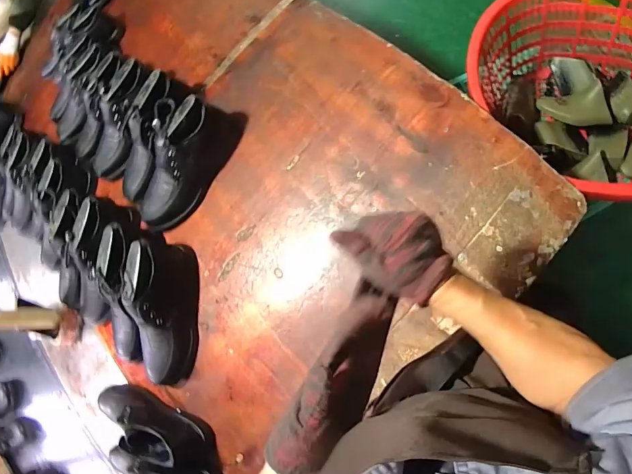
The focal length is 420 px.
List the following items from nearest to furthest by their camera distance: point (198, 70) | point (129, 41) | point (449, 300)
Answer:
point (449, 300)
point (198, 70)
point (129, 41)

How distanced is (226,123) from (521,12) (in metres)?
0.680

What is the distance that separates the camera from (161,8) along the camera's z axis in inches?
38.75

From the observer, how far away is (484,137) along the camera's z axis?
2.161 feet

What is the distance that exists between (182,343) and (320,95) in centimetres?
55.4

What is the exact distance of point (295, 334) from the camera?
73.8 cm

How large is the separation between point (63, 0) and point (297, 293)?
1.430 meters

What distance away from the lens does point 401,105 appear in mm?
717

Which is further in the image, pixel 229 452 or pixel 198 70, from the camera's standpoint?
pixel 198 70

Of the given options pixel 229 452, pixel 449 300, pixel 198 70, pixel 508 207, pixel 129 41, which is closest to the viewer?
pixel 449 300

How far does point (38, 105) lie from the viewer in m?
1.131

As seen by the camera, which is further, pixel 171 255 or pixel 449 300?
pixel 171 255

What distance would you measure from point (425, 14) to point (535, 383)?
166.1cm

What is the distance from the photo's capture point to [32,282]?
3.445 ft

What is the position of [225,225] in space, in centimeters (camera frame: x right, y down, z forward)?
(-17.8, -1.9, 80.7)

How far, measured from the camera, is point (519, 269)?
0.619 m

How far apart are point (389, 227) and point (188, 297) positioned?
506 millimetres

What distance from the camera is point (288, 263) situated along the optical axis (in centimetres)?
75.4

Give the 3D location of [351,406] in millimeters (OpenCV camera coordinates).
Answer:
(31, 171, 392)

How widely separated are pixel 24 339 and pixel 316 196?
1.037 metres

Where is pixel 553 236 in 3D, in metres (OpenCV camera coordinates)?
(0.383, 0.009, 0.601)

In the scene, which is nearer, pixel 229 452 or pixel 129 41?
pixel 229 452

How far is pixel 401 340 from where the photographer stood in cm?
66.6
